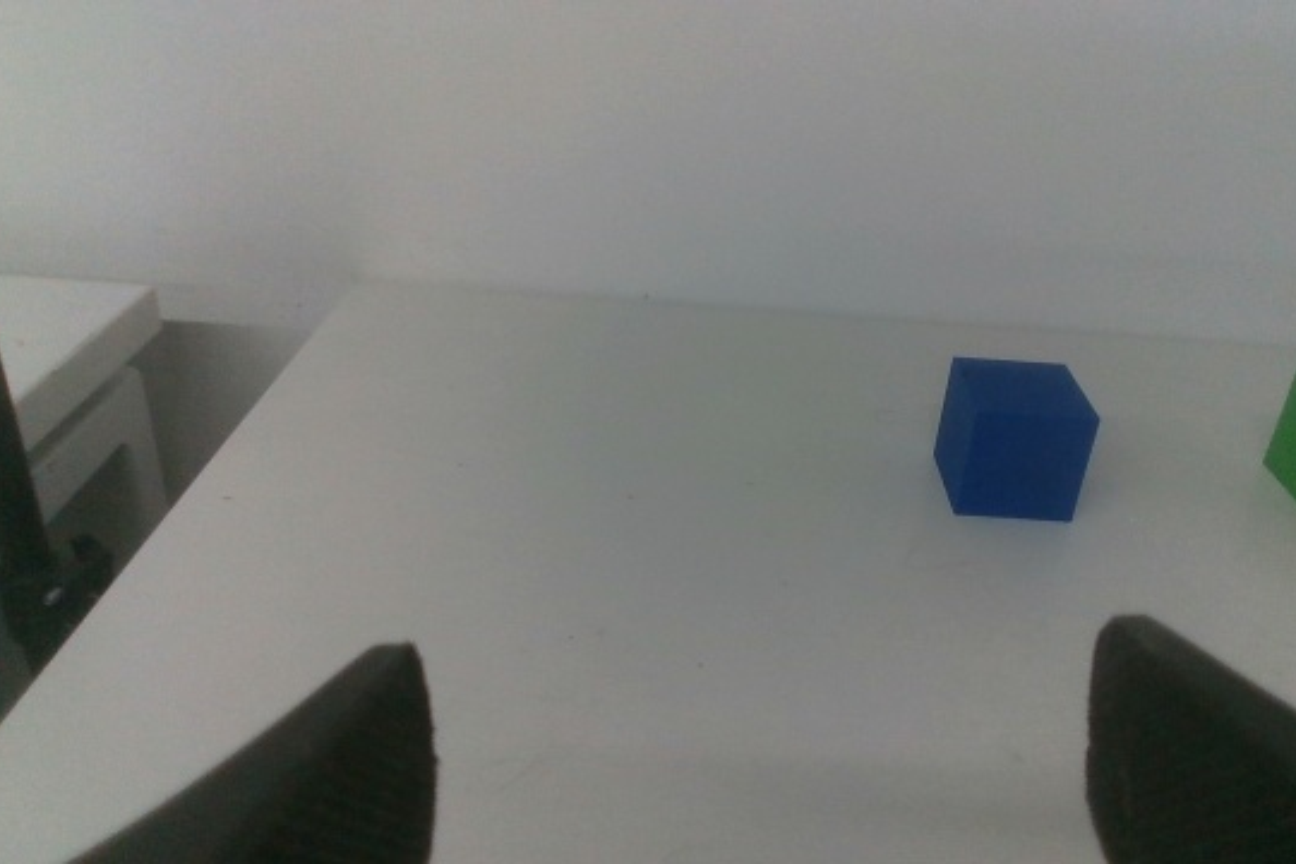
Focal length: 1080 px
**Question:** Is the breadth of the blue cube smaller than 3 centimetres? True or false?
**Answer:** false

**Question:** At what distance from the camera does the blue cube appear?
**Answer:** 43.8 centimetres

